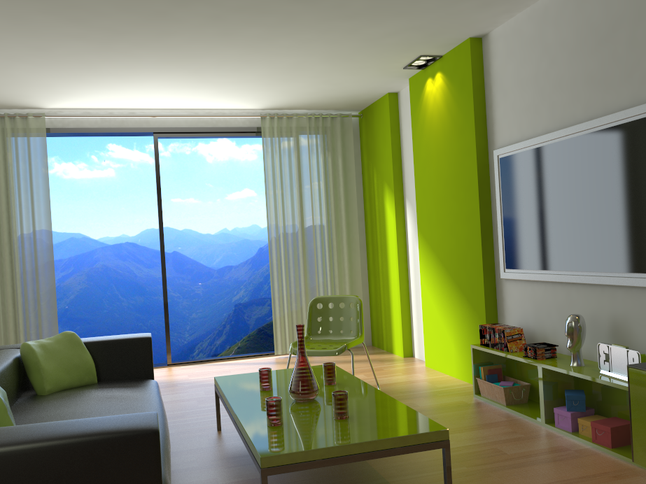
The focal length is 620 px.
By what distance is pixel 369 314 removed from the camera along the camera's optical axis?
7010 millimetres

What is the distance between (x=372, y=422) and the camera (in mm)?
2768

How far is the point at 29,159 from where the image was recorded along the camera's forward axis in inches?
235

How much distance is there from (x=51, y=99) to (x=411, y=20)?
11.2 feet

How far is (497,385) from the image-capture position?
424 cm

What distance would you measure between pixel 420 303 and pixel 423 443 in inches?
135

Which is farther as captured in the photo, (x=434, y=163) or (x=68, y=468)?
(x=434, y=163)

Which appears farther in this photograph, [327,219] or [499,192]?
[327,219]

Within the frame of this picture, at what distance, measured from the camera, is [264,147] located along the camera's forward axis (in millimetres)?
6625

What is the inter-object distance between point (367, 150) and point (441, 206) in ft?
6.07

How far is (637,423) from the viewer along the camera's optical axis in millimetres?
2535

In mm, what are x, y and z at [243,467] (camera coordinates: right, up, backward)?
(-420, -1200, -3276)

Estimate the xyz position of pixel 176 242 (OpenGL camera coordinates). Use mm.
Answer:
(-2950, -8, -12493)

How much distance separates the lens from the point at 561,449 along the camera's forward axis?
10.8ft

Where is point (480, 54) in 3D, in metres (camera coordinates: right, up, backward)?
(1.17, 1.39, -4.66)

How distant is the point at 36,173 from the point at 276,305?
270cm

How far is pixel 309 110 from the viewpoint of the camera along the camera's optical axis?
265 inches

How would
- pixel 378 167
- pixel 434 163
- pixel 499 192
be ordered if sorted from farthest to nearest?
pixel 378 167 → pixel 434 163 → pixel 499 192

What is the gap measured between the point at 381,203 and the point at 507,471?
380cm

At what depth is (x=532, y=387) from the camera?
13.8 feet

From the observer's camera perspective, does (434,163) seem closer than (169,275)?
Yes

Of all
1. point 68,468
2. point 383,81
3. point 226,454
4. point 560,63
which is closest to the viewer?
point 68,468

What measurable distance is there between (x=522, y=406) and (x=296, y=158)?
3.63 meters
